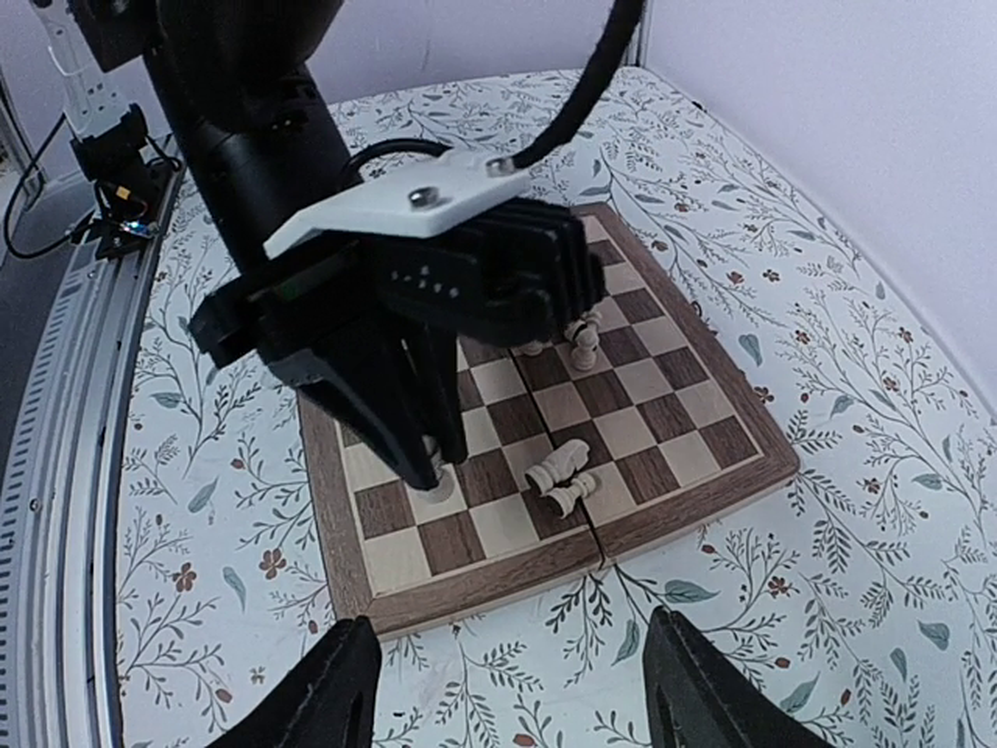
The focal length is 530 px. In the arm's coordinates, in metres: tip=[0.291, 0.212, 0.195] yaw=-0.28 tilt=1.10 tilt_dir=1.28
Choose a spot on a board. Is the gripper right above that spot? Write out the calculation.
Board: at (676, 429)
Spot straight below the gripper: (503, 694)
Error right in the picture: about 0.109 m
Error up in the picture: about 0.146 m
Picture right, in the arm's axes = (cos(yaw), sin(yaw)) = (cos(-0.28), sin(-0.28)) = (0.961, -0.276)
Picture up, in the arm's axes = (-sin(yaw), cos(yaw)) = (0.276, 0.961)
Move = error right * picture right + error up * picture up = 0.109 * (0.961, -0.276) + 0.146 * (0.276, 0.961) = (0.145, 0.110) m
New position = tip + move = (0.291, 0.212) + (0.145, 0.110) = (0.436, 0.322) m
Distance to move = sqrt(0.145^2 + 0.110^2) = 0.182 m
Lined up (within 0.02 m)? 0.182 >= 0.02, so no
